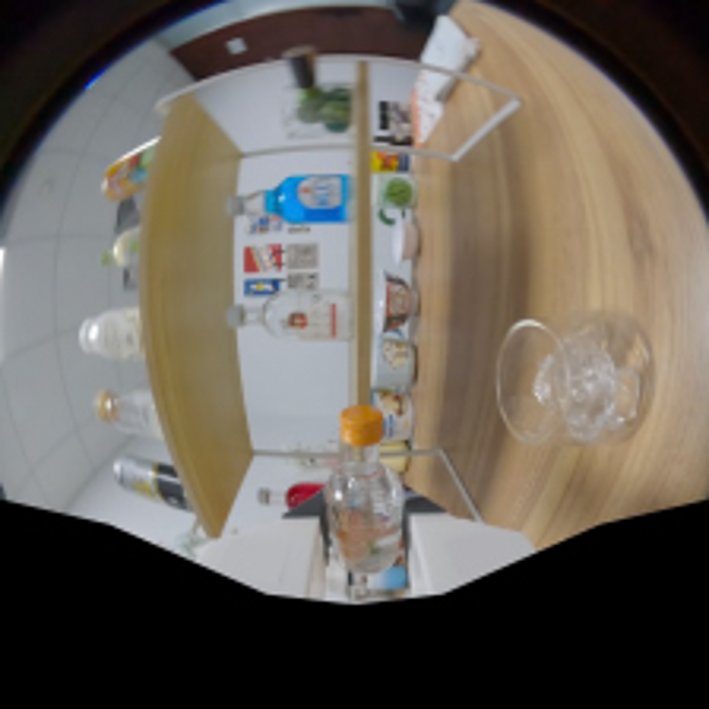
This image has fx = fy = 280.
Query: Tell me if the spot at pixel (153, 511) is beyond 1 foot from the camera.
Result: Yep.
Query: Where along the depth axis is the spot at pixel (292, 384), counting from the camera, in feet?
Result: 7.1 feet.
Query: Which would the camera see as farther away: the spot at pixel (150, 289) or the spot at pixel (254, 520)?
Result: The spot at pixel (254, 520).
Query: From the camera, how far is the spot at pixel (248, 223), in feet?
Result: 5.9 feet.
